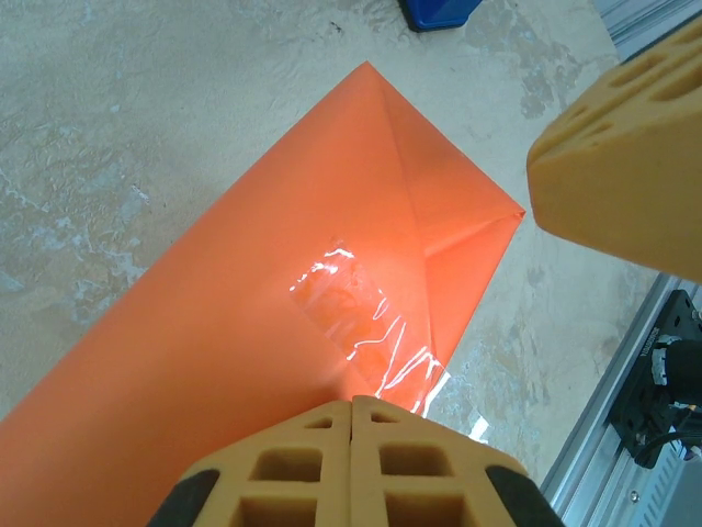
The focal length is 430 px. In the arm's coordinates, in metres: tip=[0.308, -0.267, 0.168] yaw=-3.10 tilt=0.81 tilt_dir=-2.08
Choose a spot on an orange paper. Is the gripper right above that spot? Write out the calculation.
Orange paper: at (227, 343)
Where the gripper would land: (208, 377)
Gap right in the image ≈ -0.027 m (measured in the arm's xy plane; from this camera angle, the point appears right of the landing spot)
Gap up in the image ≈ 0.015 m
Image right, in the arm's axes = (cos(yaw), sin(yaw)) = (cos(-3.10), sin(-3.10)) = (-0.999, -0.042)
Image up, in the arm's axes = (-sin(yaw), cos(yaw)) = (0.042, -0.999)
Move = gap right × image right + gap up × image up = -0.027 × (-0.999, -0.042) + 0.015 × (0.042, -0.999) = (0.028, -0.014) m
Target = tip + move = (0.308, -0.267) + (0.028, -0.014) = (0.336, -0.281) m
Length of the move = √(0.028² + (-0.014)²) = 0.031 m
Lined up (within 0.02 m)? 0.031 ≥ 0.02, so no
